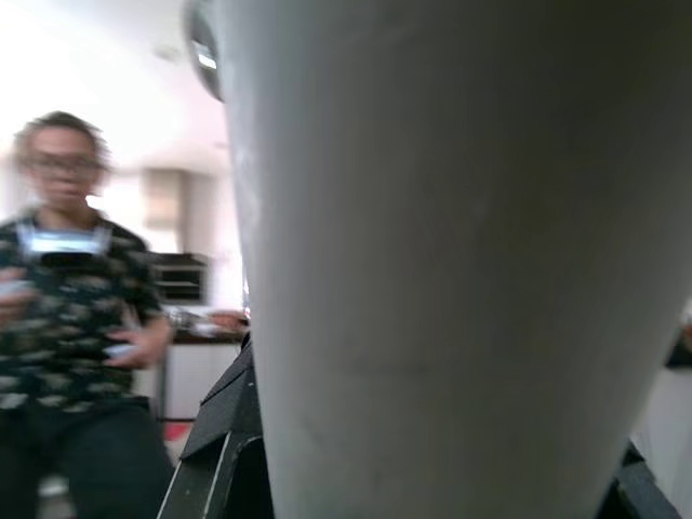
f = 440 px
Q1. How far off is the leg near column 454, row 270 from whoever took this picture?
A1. 0.048 metres

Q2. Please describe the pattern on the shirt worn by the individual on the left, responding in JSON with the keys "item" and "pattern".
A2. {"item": "shirt", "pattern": "light printed motifs scattered over a dark background"}

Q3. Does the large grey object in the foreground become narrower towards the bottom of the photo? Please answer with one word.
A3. Yes

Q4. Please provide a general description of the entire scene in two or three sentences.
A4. A large, smooth, pale grey object with a tapering shape fills much of the view, with black gripper parts visible beside it. On the left, a person in a dark patterned shirt appears out of focus in a bright indoor room. Pale walls, a dark countertop and cabinet-like furnishings are visible in the background.

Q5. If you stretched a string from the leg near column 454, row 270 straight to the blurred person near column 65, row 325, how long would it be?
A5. 1.293 metres

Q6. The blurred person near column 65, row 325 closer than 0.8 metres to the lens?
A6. No

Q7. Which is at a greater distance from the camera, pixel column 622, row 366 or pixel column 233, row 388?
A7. Pixel column 233, row 388

